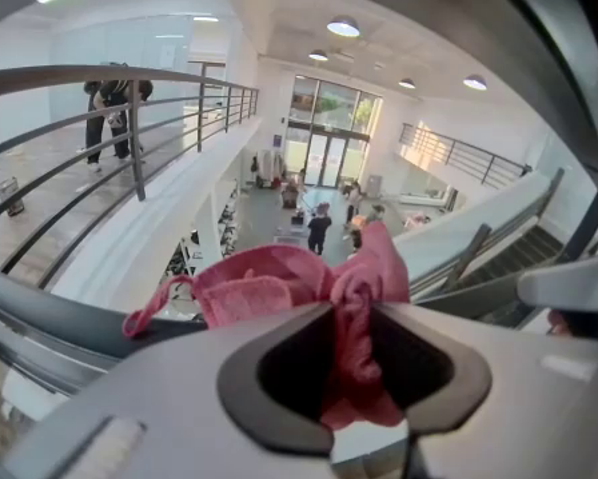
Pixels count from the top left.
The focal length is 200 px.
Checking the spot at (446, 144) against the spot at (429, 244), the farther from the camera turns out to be the spot at (446, 144).
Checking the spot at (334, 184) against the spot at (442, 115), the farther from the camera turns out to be the spot at (334, 184).
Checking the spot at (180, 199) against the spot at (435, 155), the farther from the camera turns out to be the spot at (435, 155).
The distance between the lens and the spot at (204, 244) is 2.8 m.
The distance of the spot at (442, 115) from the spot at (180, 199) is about 7.0 m.
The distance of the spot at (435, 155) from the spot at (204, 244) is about 6.4 m.
